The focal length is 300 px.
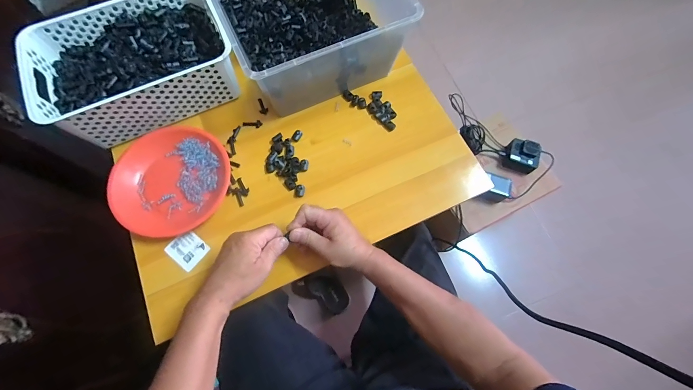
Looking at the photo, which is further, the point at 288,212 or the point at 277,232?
the point at 288,212

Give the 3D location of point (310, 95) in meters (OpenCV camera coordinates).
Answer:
(-0.069, -0.188, 0.564)

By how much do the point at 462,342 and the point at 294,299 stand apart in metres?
0.619

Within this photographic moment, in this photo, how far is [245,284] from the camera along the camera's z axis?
375 mm

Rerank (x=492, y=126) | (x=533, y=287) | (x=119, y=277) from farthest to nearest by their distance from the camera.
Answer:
(x=533, y=287) > (x=492, y=126) > (x=119, y=277)

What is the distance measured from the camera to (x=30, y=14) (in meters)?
0.620

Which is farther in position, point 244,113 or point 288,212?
point 244,113

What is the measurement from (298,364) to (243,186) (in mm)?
308

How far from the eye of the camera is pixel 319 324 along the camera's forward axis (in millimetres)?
886

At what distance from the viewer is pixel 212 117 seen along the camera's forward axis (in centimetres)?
56.2

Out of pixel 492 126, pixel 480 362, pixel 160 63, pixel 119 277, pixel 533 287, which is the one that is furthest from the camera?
pixel 533 287

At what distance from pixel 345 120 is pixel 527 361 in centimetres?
46.1

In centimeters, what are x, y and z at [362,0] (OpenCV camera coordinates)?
(3.2, -40.5, 62.0)

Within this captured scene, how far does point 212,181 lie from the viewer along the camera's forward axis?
1.685 ft

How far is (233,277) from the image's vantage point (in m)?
0.374

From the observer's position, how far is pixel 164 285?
46.1 cm

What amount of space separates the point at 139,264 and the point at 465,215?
27.81 inches

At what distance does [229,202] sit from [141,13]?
38.1 cm

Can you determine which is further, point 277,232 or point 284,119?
point 284,119

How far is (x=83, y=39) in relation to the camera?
1.746ft

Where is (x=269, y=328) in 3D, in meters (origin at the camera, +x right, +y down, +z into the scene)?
(-0.126, 0.218, 0.486)

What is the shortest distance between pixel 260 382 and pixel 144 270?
0.253 metres

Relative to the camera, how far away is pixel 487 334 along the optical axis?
38.3 centimetres
